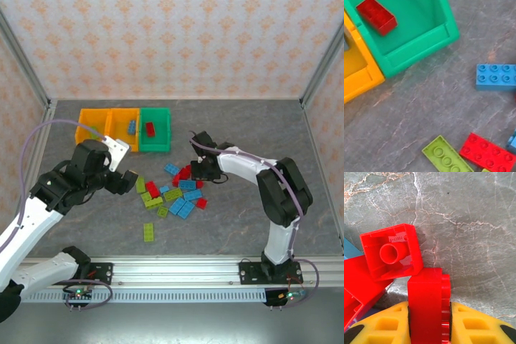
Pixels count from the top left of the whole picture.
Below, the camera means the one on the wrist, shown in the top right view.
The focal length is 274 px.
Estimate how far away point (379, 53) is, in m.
0.356
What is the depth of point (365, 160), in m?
0.367
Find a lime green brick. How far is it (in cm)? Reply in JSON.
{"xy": [449, 161], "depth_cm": 34.6}
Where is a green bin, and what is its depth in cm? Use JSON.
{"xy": [424, 38], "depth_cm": 37.0}
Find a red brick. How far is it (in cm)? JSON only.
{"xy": [376, 15], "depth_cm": 42.2}
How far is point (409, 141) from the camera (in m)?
0.369
